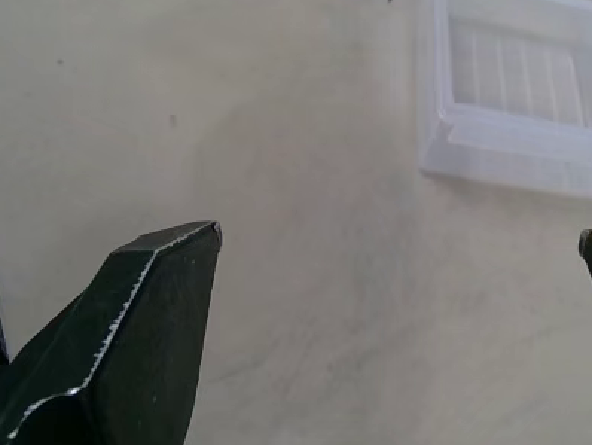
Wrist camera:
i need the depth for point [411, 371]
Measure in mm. 195 mm
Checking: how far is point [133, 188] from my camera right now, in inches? 8.2 in
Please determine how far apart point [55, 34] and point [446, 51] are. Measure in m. 0.153 m
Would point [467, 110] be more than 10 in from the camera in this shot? no
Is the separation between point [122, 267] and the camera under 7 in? yes
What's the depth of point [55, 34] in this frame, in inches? 9.1 in
